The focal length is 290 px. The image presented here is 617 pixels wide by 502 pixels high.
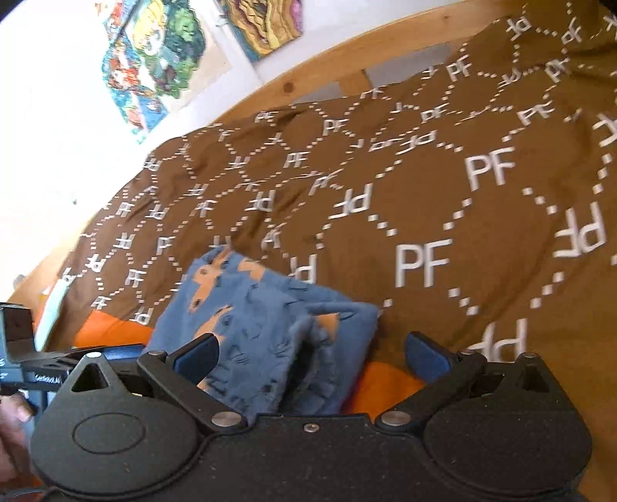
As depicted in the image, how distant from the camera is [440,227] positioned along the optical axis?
0.16 meters

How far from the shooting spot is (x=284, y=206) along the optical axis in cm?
30.8

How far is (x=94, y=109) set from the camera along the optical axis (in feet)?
2.51

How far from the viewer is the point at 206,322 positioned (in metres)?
0.21

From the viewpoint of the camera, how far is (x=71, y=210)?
136.2 cm

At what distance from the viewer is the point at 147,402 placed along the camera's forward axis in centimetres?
5.5

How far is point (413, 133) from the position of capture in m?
0.25

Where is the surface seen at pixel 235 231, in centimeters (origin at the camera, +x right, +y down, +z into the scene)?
(-8.9, -4.1, 32.5)

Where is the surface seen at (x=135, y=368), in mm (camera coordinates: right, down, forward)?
(-57, 33, 77)

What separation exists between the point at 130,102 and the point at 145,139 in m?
0.14

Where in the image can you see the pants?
(262, 320)

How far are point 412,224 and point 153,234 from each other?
1.198ft

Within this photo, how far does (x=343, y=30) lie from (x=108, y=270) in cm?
55.6

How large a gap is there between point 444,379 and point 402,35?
0.44m

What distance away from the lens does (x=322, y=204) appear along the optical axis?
0.775ft

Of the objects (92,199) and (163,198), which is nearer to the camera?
(163,198)

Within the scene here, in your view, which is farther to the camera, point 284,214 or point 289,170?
point 289,170

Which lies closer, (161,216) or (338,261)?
(338,261)
